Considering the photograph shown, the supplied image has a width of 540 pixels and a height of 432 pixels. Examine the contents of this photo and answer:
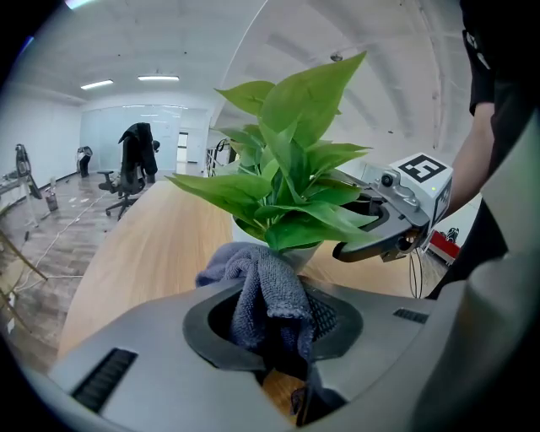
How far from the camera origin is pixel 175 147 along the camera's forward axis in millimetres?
3521

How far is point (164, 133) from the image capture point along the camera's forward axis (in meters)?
3.162

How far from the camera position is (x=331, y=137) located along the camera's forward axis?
5552mm

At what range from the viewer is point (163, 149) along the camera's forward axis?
3.331 metres

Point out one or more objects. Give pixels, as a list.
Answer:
- pot (310,252)
- leaves (290,181)
- bunched grey cloth (265,290)

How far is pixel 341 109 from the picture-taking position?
3.584m

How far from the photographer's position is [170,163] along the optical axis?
3666mm
